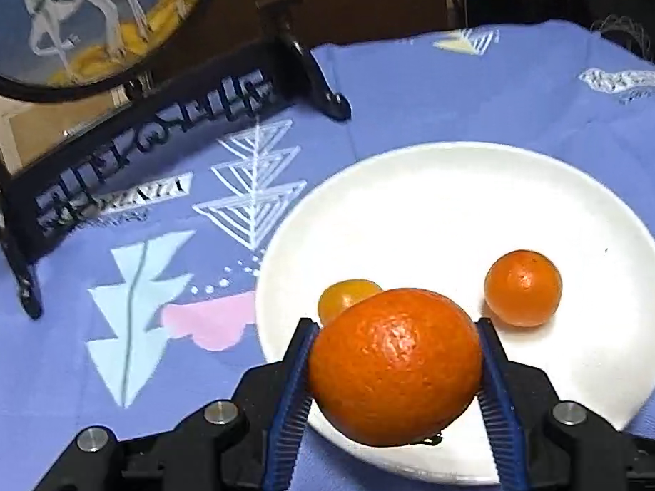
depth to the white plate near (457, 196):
33.6 cm
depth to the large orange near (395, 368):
8.9 cm
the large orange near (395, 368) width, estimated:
4.1 cm
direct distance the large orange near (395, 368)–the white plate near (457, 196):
25.7 cm
